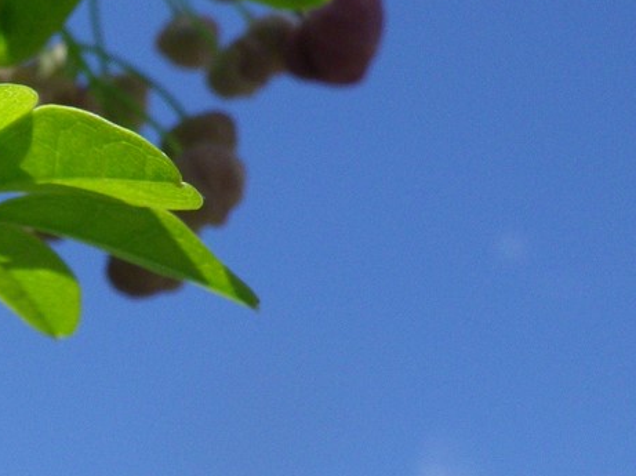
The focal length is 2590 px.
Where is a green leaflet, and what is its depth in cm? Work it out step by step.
Location: (127, 236)
Edges: (4, 200), (254, 293)
Size in pixels = sqrt((254 - 4)^2 + (293 - 200)^2) = 267 px
Actual size: about 3.8 cm
Depth = focal length * actual size / size in pixels = 2590 * 3.8 / 267 = 36.9 cm
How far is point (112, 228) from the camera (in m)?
0.371
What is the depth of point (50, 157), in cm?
35.1
